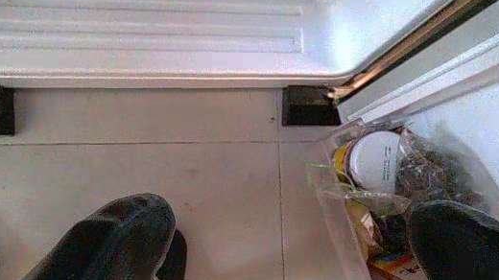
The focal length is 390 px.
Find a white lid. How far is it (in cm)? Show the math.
Position in the image: (371, 163)
Endpoints: (370, 191), (375, 132)
Apparent size = √((375 - 370)² + (191 - 132)²) = 59 px
Physical size ≈ 6.0 cm
Distance from the camera = focal length × physical size / apparent size = 390 × 6.0 / 59 = 39.7 cm
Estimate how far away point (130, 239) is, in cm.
7.5
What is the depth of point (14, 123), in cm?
57.8
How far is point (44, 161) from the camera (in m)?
0.589
